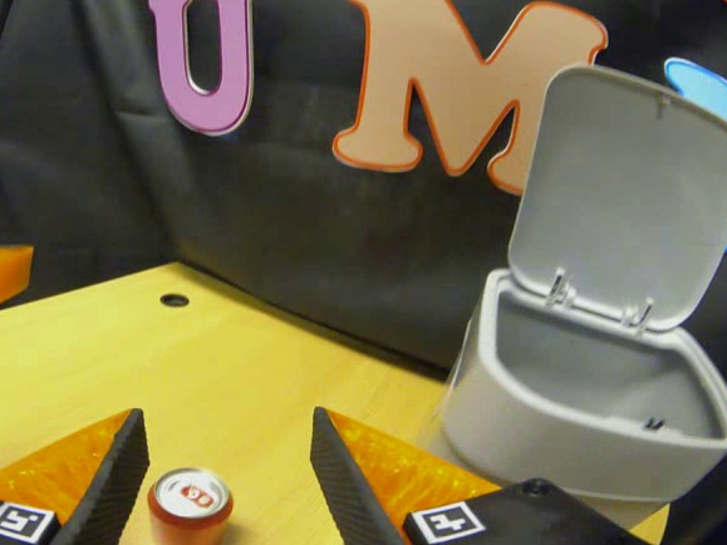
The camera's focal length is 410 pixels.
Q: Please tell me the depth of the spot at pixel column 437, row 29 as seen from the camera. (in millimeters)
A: 401
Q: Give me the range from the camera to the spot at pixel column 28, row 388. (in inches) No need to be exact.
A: 13
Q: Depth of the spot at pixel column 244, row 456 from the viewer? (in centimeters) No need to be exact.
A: 38
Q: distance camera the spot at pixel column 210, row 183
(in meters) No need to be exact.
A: 0.59
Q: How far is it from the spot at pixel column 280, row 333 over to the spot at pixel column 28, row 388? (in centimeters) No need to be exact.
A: 39
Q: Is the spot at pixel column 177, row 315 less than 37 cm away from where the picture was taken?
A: No
